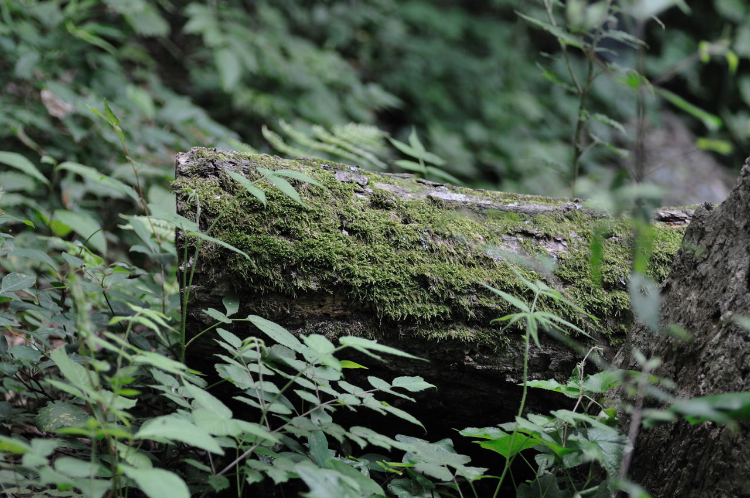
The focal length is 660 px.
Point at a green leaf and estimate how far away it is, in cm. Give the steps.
Position in the image: (178, 433)
Edge pixels: (142, 425), (222, 450)
Apparent size = √((222 - 142)² + (450 - 425)²) = 84 px
Actual size ≈ 9.8 cm
Distance from the camera = focal length × actual size / apparent size = 660 × 9.8 / 84 = 77.0 cm
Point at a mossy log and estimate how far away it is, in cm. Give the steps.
Position in the image: (407, 268)
Edge pixels: (179, 238), (658, 280)
Apparent size = √((658 - 179)² + (280 - 238)²) = 481 px
Actual size ≈ 89.4 cm
Distance from the camera = focal length × actual size / apparent size = 660 × 89.4 / 481 = 122.7 cm
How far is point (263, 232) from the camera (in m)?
1.188
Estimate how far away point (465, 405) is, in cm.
125.7
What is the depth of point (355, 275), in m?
1.182
